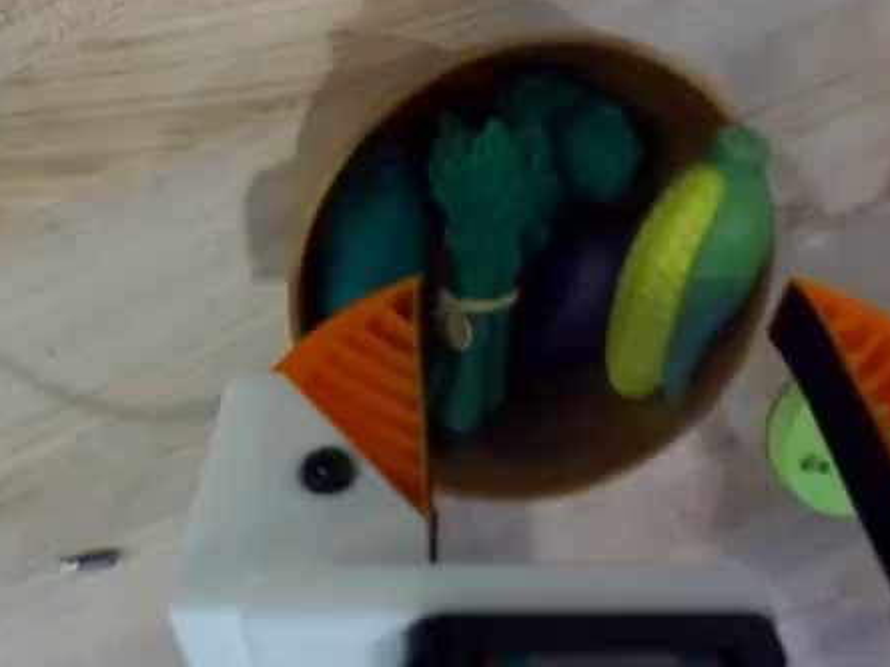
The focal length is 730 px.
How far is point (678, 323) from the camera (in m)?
0.212
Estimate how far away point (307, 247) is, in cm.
20.1
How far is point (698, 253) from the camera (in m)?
0.200
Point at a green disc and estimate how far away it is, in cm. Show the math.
Position in the image: (800, 457)
Endpoints: (776, 404), (825, 513)
Size in the image = sqrt((825 - 776)^2 + (513 - 404)^2) = 120 px
Real size ≈ 5.4 cm
Distance from the camera = focal length * real size / size in the image = 730 * 5.4 / 120 = 32.9 cm
